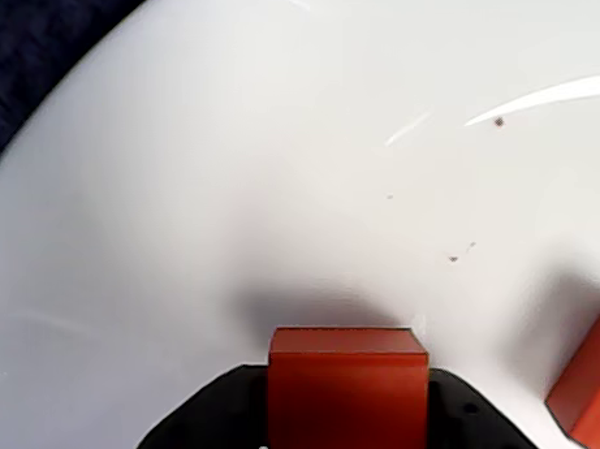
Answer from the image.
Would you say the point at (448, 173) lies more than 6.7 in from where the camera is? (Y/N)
N

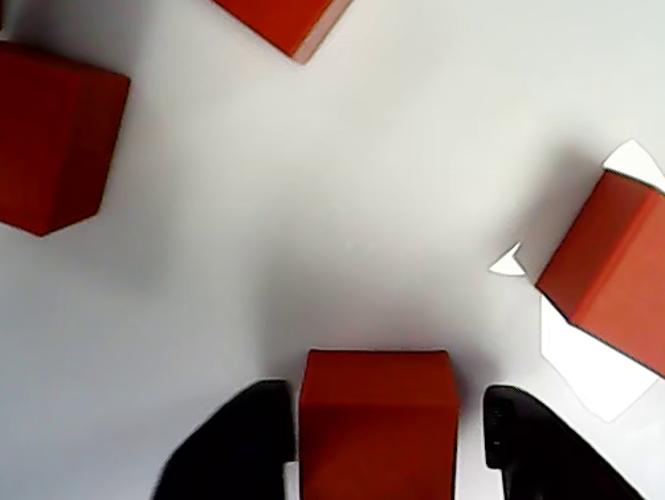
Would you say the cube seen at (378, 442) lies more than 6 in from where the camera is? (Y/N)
N

